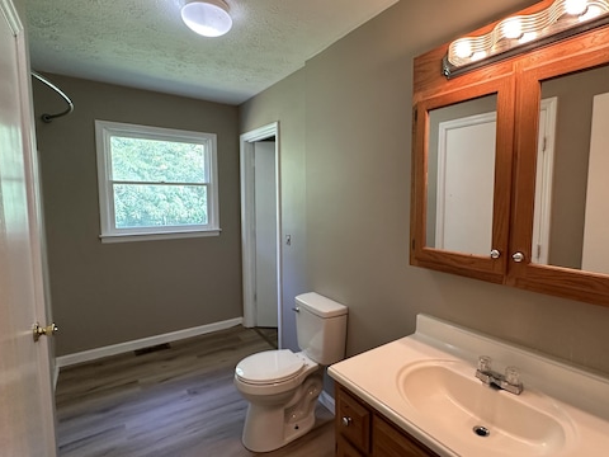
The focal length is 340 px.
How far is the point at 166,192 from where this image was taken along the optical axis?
3.35m

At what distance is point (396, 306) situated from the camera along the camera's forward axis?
1.70 metres

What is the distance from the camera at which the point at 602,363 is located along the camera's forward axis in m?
0.97

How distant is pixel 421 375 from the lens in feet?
4.22

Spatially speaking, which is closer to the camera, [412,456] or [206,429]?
[412,456]

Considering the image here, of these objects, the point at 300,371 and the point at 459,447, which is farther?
the point at 300,371

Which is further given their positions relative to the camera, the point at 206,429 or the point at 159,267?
the point at 159,267

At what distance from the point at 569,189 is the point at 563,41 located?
45 centimetres

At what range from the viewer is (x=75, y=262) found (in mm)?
3014

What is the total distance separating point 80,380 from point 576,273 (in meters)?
3.33

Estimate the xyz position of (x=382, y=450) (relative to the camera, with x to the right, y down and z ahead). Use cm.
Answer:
(26, 73, 111)

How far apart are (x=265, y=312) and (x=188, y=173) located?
163 cm

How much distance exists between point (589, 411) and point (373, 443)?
0.68m

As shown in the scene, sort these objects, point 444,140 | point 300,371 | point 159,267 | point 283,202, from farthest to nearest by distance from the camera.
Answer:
1. point 159,267
2. point 283,202
3. point 300,371
4. point 444,140

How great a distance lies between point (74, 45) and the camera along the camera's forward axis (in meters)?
2.27

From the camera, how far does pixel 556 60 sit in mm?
974

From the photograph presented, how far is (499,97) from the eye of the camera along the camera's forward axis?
44.3 inches

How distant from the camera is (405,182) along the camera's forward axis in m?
1.59

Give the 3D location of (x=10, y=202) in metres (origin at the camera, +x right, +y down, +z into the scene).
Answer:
(-0.77, -0.07, 0.99)

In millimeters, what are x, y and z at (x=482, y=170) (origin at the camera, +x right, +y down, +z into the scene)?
(673, -217, 1224)

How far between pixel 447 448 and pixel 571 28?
124 centimetres

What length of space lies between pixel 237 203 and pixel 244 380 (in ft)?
6.83

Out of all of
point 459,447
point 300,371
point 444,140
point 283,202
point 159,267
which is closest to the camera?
point 459,447
